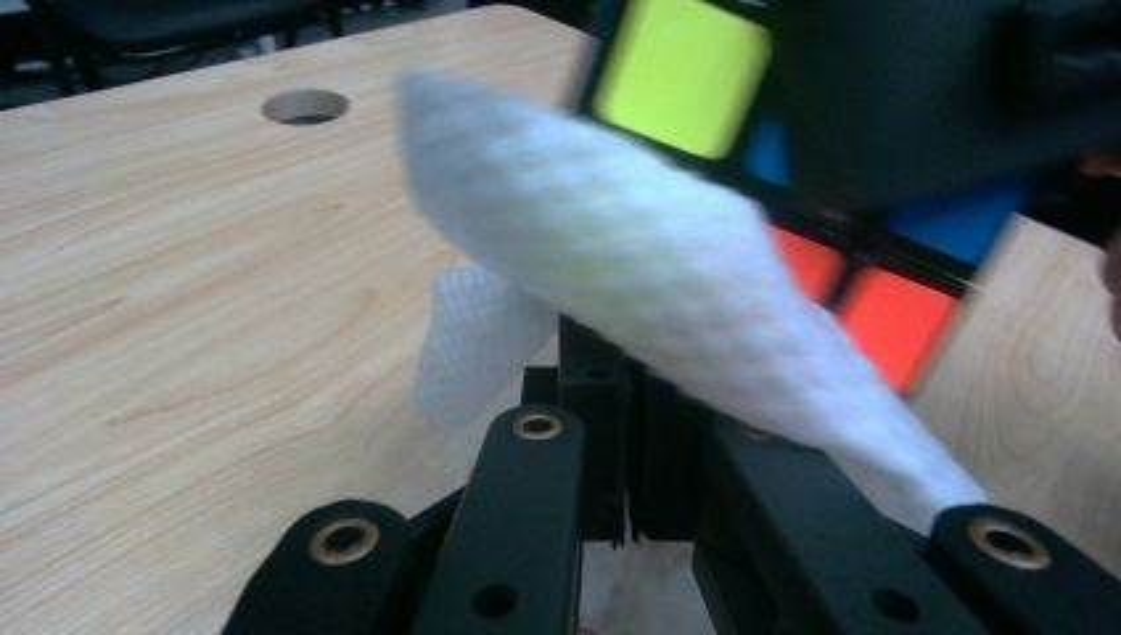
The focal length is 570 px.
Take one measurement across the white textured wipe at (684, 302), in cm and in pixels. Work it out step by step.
True span: about 2.3 cm
Endpoints: (646, 364), (748, 200)
Apparent span = sqrt((748 - 646)^2 + (364 - 200)^2) = 193 px
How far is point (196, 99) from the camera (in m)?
0.339
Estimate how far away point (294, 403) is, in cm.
19.5
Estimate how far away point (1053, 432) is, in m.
0.216
